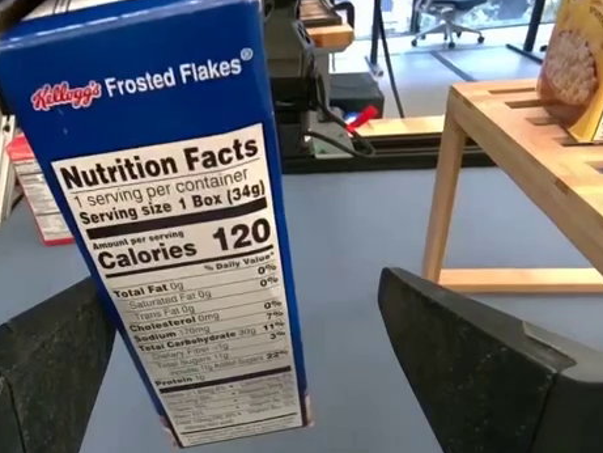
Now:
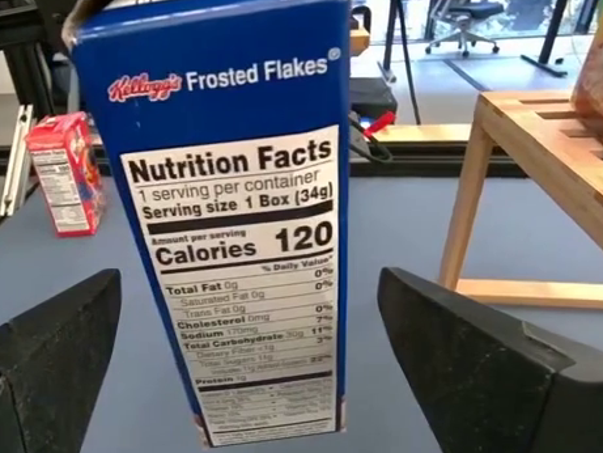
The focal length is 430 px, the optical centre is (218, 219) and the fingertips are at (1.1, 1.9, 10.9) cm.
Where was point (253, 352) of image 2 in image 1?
[208, 352]
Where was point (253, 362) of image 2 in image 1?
[209, 361]
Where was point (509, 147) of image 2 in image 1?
[478, 137]
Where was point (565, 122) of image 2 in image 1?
[532, 110]
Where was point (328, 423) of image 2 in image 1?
[295, 418]
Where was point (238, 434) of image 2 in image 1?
[206, 433]
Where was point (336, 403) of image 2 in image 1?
[300, 398]
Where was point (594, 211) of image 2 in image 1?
[556, 197]
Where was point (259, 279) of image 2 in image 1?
[204, 278]
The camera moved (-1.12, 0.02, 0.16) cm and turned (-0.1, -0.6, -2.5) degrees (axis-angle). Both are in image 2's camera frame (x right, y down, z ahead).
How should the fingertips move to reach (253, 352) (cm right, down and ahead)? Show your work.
Same point in image 1: (208, 352)
Lens distortion: small
Without the rotation = (208, 352) rotated by (0.1, 0.6, 2.5) degrees = (207, 351)
Shift in x = 207 - 253 = -46 px
Pixels from centre = 207 - 218 = -11 px
Depth = (focal length * move right - pixels from centre * move ahead) / shift = (430 * (-1.12) - (-11) * 0.16) / (-46) = (-481.6 - (-1.76)) / (-46) = -479.84 / (-46) = 10.4 cm
Right of the camera = (x - centre x) * depth / focal length = (253 - 218) * 10.4 / 430 = 0.8 cm
Down from the camera = (y - centre y) * depth / focal length = (352 - 219) * 10.4 / 430 = 3.2 cm
Offset = (right, down, depth) - fingertips = (0.8, 3.2, 10.4) - (1.1, 1.9, 10.9) = (-0.3, 1.3, -0.5) cm
Would closing now pinch that exact spot? maybe
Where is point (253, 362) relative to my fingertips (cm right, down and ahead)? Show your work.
Same point in image 1: (209, 361)
Lens distortion: small
Without the rotation = (209, 361) rotated by (0.1, 0.6, 2.5) degrees = (207, 360)
Shift in x = 207 - 253 = -46 px
Pixels from centre = 207 - 218 = -11 px
Depth = (focal length * move right - pixels from centre * move ahead) / shift = (430 * (-1.12) - (-11) * 0.16) / (-46) = (-481.6 - (-1.76)) / (-46) = -479.84 / (-46) = 10.4 cm
Right of the camera = (x - centre x) * depth / focal length = (253 - 218) * 10.4 / 430 = 0.8 cm
Down from the camera = (y - centre y) * depth / focal length = (362 - 219) * 10.4 / 430 = 3.5 cm
Offset = (right, down, depth) - fingertips = (0.8, 3.5, 10.4) - (1.1, 1.9, 10.9) = (-0.3, 1.6, -0.5) cm
Would closing now pinch that exact spot? maybe
